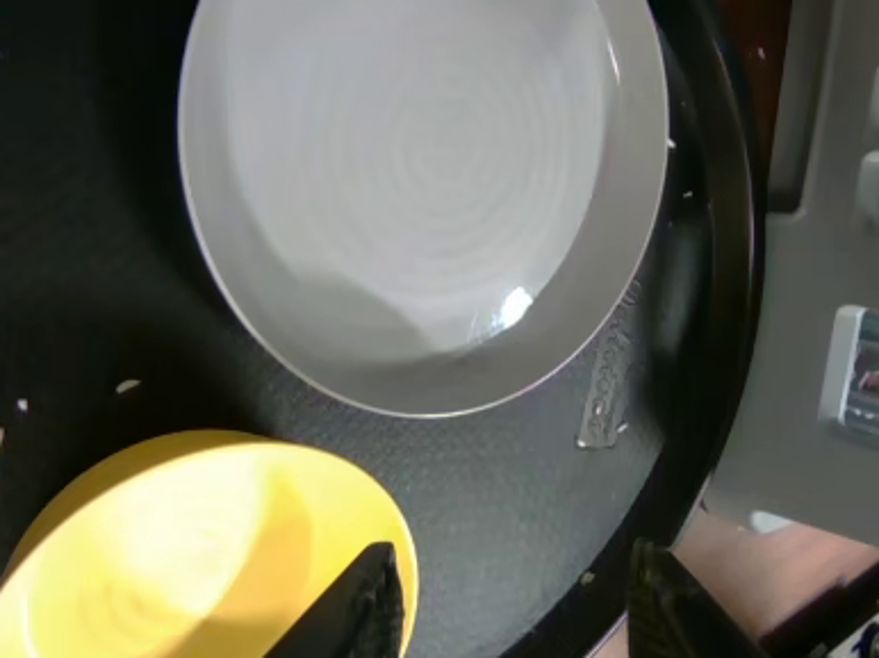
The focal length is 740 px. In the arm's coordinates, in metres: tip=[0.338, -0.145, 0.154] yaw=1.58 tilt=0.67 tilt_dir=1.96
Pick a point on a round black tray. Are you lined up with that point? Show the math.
Round black tray: at (1, 283)
Spot straight below the gripper: (192, 327)
Offset right in the image: about -0.047 m
Offset up in the image: about 0.018 m
Image right, in the arm's axes = (cos(yaw), sin(yaw)) = (cos(1.58), sin(1.58)) = (-0.009, 1.000)
Image up, in the arm's axes = (-sin(yaw), cos(yaw)) = (-1.000, -0.009)
Move = offset right * image right + offset up * image up = -0.047 * (-0.009, 1.000) + 0.018 * (-1.000, -0.009) = (-0.018, -0.047) m
Target = tip + move = (0.338, -0.145) + (-0.018, -0.047) = (0.320, -0.192) m
Length of the move = sqrt((-0.018)^2 + (-0.047)^2) = 0.050 m
Lined up (within 0.02 m)? 0.050 >= 0.02, so no
